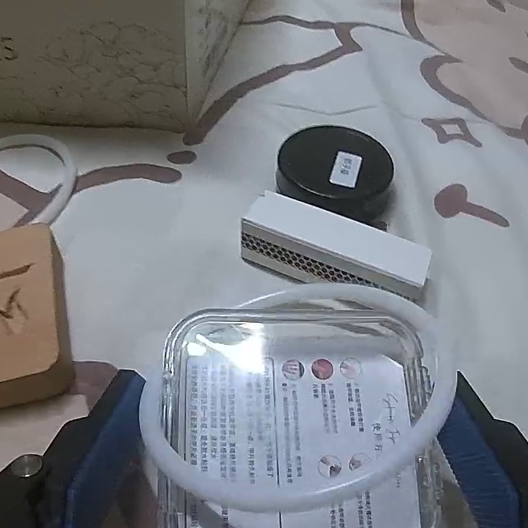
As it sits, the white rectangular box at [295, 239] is 0.017 m tall.
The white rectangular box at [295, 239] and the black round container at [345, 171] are 0.045 m apart.
